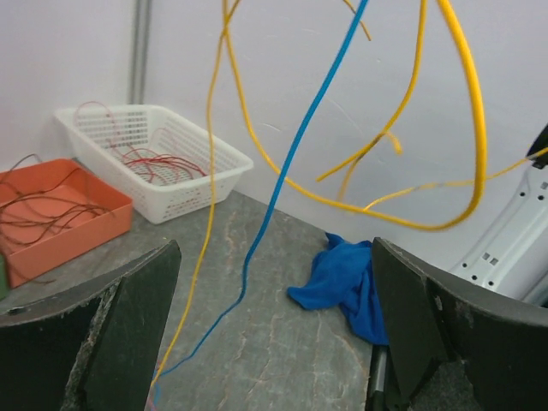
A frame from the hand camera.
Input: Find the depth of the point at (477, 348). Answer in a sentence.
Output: That's 0.070 m.
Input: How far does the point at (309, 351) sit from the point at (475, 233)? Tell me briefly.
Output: Somewhere around 0.453 m.
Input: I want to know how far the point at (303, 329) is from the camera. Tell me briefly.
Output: About 0.512 m from the camera.
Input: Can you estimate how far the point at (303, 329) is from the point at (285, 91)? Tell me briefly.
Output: Looks like 0.483 m.
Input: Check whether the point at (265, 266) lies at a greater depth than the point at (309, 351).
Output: yes
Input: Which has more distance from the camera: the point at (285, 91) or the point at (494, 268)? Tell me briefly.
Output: the point at (285, 91)
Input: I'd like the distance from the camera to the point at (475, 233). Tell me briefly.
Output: Estimated at 0.696 m.
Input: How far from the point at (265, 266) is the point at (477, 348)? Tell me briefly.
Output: 0.547 m or so.
